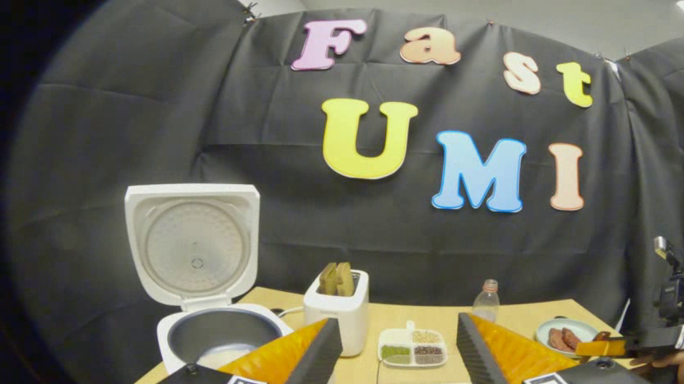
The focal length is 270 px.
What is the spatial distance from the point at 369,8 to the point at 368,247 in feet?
4.134

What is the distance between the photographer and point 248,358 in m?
0.090

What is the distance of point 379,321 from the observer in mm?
711

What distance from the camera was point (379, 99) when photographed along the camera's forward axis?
94.8cm

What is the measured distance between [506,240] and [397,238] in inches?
16.75

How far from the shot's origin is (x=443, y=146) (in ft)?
2.967

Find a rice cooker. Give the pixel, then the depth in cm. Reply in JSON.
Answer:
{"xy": [197, 294], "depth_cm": 44.0}

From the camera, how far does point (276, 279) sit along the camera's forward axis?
101.9 centimetres

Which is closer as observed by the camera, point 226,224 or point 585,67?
point 226,224

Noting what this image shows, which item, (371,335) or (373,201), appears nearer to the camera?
(371,335)

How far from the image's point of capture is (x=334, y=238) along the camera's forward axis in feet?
3.206

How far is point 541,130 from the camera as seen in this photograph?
78.8cm

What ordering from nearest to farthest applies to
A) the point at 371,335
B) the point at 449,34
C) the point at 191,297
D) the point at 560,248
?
the point at 191,297 → the point at 371,335 → the point at 560,248 → the point at 449,34

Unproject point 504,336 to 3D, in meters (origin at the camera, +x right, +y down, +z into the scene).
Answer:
(0.074, 0.080, 0.090)

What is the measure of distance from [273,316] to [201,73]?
1.100 metres

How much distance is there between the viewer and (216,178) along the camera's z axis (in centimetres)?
103.6

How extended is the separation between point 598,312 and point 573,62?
4.176ft

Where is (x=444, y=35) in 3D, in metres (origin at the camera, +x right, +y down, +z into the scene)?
(0.401, -0.798, 0.903)
